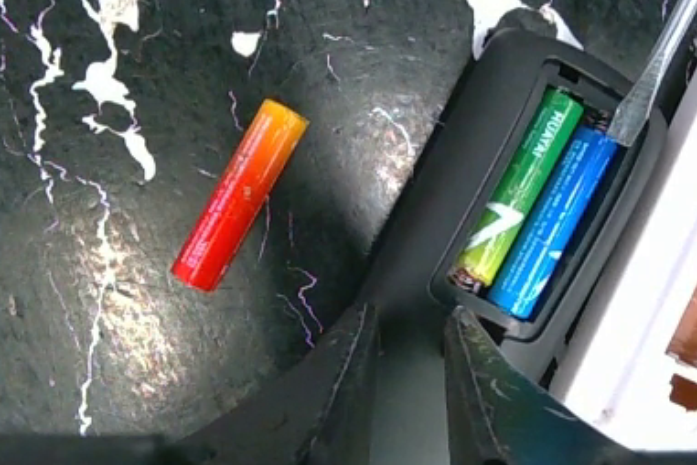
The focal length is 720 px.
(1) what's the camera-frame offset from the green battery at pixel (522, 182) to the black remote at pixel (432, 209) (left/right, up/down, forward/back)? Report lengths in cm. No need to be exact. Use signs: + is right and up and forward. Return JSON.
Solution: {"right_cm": -2, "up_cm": -1, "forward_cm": 0}
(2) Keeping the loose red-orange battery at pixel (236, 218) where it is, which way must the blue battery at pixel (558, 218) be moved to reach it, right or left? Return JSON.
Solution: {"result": "left"}
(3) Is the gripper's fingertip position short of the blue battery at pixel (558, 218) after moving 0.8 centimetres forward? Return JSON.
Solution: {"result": true}
